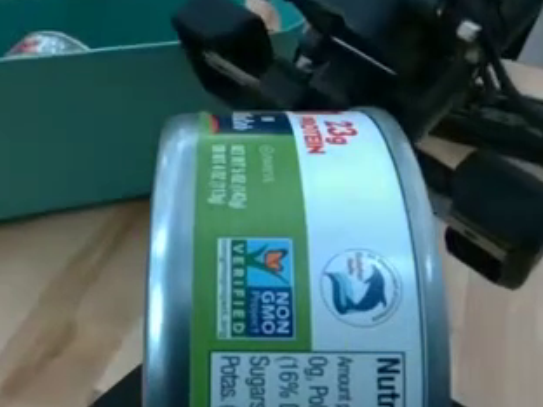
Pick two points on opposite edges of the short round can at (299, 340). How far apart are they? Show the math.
True size ≈ 3.4 cm
Edges: (147, 340), (448, 340)
Size in the image = 448 − 147 = 301 px
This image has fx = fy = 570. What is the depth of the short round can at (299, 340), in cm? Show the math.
Depth = focal length × true size / size in the image = 570 × 3.4 / 301 = 6.4 cm
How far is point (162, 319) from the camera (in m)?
0.064
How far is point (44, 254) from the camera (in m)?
0.346
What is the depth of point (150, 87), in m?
0.301
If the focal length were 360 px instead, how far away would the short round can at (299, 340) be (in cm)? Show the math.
Depth = focal length × true size / size in the image = 360 × 3.4 / 301 = 4.1 cm
